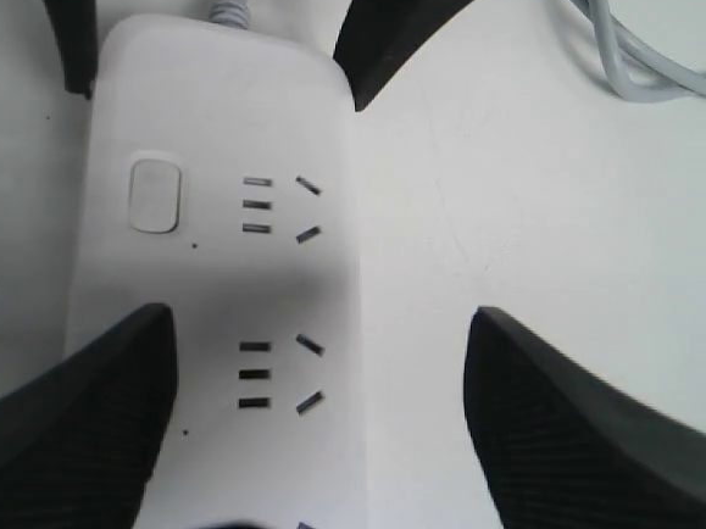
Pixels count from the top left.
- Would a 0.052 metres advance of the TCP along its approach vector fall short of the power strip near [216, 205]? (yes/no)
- no
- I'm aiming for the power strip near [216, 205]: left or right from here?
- left
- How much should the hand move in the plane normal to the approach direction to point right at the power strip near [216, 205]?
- 0.026 metres to the left / 0.023 metres up
